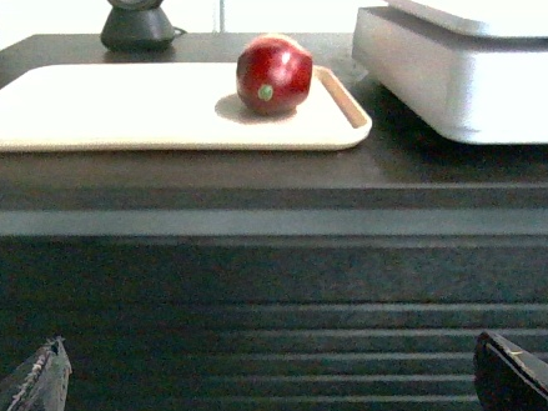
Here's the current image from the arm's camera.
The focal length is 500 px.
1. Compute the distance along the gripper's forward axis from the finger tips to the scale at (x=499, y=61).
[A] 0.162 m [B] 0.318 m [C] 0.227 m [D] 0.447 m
C
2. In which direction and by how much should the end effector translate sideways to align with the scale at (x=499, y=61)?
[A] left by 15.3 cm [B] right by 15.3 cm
B
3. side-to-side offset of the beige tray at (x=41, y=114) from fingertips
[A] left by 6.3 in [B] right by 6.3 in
A
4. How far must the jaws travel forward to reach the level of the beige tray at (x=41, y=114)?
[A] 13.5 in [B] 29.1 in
A
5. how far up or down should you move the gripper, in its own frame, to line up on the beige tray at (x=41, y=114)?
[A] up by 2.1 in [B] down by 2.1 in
B
